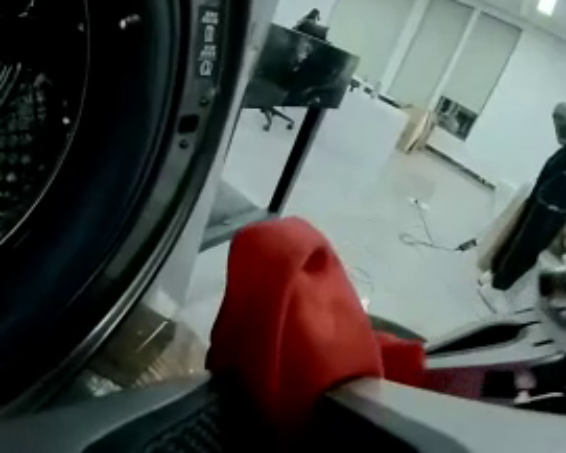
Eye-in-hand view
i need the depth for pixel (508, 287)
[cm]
164.7 cm
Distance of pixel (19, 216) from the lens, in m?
0.237 m
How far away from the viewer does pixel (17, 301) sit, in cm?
20.2 cm
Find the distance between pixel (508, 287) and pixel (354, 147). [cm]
192.4 cm
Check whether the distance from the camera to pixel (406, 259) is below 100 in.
yes
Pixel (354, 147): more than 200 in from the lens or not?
no
